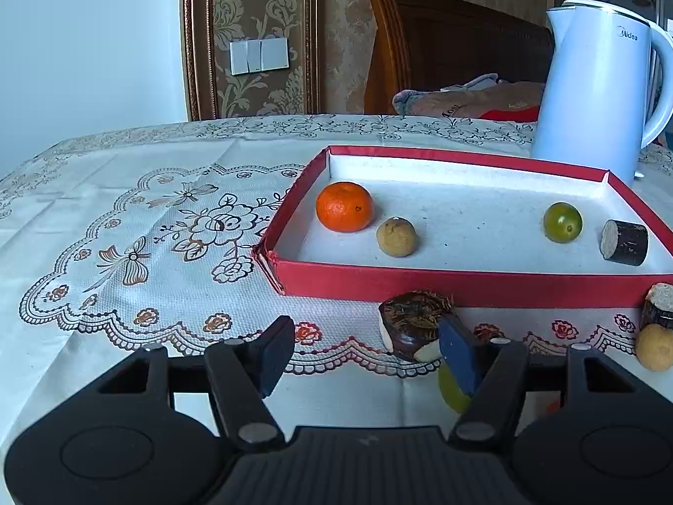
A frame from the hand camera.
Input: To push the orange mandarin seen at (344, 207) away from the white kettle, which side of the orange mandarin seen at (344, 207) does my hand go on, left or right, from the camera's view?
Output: Right
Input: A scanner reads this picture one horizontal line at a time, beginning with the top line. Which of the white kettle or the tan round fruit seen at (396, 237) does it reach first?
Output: The white kettle
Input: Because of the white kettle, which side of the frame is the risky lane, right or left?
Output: Right
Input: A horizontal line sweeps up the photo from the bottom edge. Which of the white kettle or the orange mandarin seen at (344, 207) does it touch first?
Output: The orange mandarin
